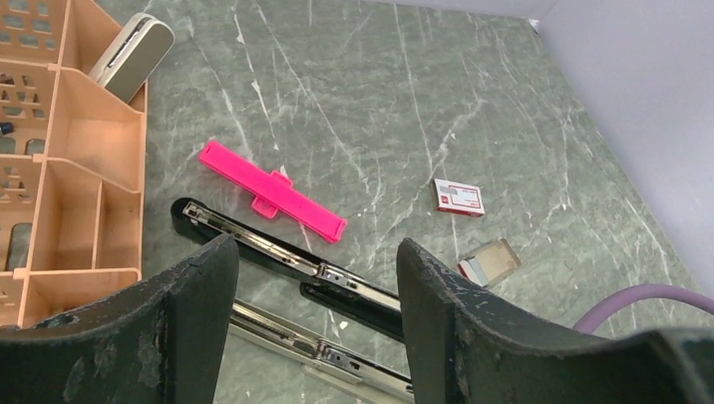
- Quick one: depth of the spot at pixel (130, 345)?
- 6.9 centimeters
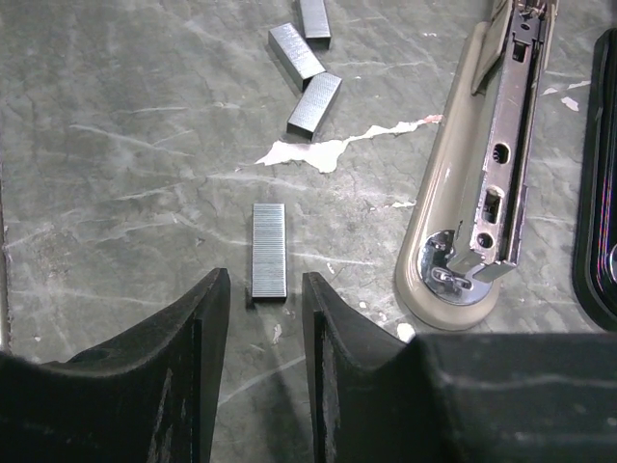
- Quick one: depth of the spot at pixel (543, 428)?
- 3.1 centimeters
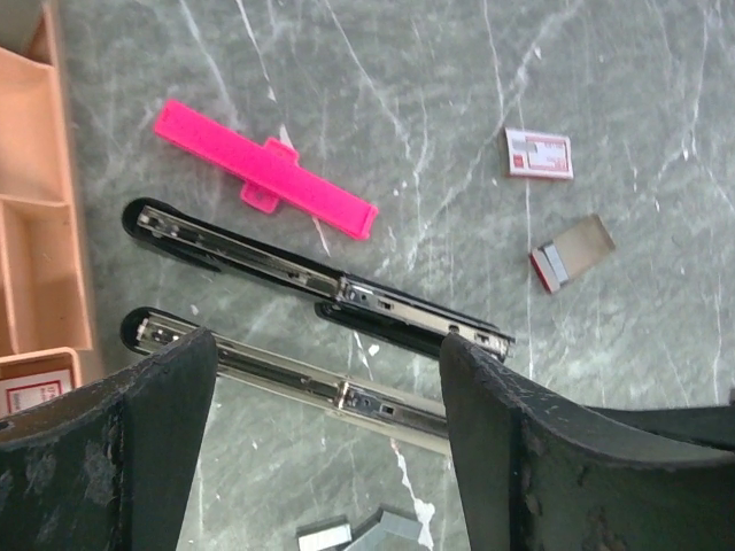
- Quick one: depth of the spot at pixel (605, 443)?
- 6.8 centimeters
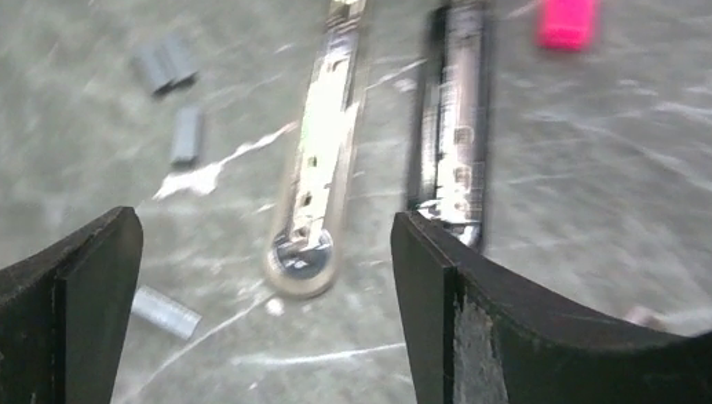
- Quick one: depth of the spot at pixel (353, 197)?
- 31.7 centimeters
